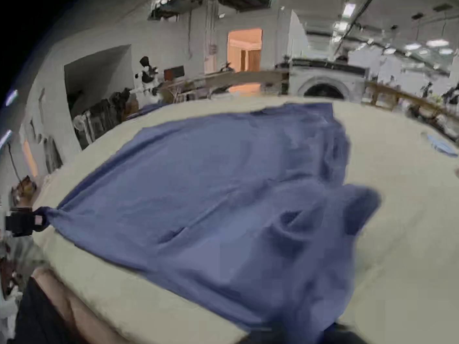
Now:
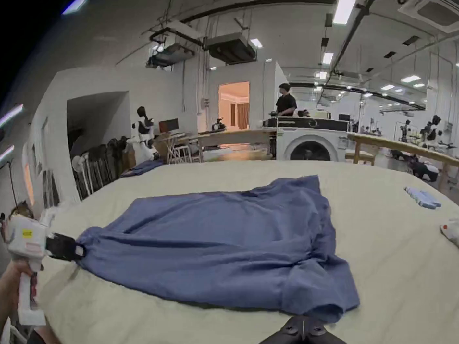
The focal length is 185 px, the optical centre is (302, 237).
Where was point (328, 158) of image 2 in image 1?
[343, 100]
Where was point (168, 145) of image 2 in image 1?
[173, 92]
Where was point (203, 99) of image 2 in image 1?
[211, 45]
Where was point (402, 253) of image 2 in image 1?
[418, 178]
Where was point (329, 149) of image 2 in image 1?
[345, 93]
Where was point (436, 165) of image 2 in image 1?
[455, 130]
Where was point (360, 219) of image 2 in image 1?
[374, 144]
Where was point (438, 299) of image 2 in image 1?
[455, 226]
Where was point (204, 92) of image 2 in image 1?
[212, 39]
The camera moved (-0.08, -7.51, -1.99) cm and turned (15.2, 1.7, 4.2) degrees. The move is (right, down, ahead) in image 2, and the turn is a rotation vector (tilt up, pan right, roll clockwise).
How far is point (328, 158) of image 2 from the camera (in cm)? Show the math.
Match in image 1: (343, 100)
Lens distortion: too large to triangulate
Estimated depth ≈ 148.9 cm
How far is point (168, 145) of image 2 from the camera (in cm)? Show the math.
Match in image 1: (173, 92)
Lens distortion: too large to triangulate
Estimated depth ≈ 337.9 cm
